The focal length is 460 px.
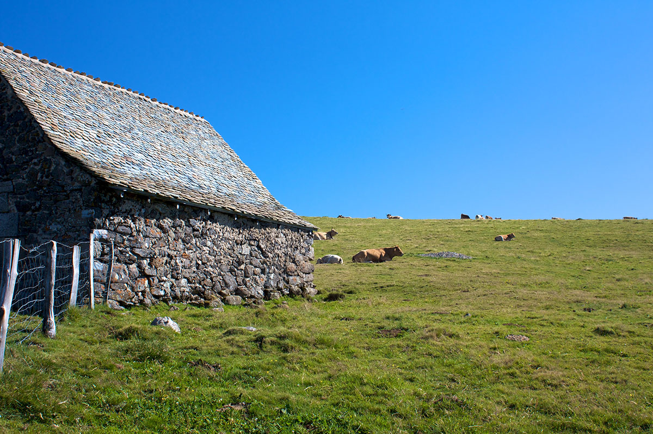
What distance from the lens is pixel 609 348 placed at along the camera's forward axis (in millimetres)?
11102

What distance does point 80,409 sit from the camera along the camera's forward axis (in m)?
6.53

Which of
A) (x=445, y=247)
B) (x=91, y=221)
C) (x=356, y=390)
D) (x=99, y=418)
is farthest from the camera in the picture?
(x=445, y=247)

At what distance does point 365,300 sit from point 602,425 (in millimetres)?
12078

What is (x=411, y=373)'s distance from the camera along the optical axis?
9070 millimetres

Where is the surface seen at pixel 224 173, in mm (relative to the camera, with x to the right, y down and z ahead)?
(-4613, -1956, 20703)

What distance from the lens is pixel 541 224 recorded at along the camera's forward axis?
45.2 metres

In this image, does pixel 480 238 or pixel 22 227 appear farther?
pixel 480 238

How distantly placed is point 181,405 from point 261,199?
14031 millimetres

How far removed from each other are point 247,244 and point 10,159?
8.29 meters

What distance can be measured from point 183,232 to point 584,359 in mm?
12022

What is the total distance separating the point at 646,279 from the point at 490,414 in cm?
2022

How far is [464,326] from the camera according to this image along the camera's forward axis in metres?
13.6

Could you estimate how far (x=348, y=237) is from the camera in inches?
1581

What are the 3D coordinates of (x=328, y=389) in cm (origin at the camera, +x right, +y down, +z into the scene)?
(3, 305, 807)

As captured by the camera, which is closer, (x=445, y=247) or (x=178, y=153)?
(x=178, y=153)

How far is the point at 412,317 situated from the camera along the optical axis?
14406 millimetres

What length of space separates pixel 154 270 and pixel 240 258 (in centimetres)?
393

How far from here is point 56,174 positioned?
1360 cm

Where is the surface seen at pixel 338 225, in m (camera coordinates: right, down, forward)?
(1.29, 0.89, 48.28)

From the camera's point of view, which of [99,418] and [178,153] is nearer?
[99,418]

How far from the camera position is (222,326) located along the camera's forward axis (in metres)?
12.5

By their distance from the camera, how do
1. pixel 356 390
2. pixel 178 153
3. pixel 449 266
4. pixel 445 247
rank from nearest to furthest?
pixel 356 390
pixel 178 153
pixel 449 266
pixel 445 247
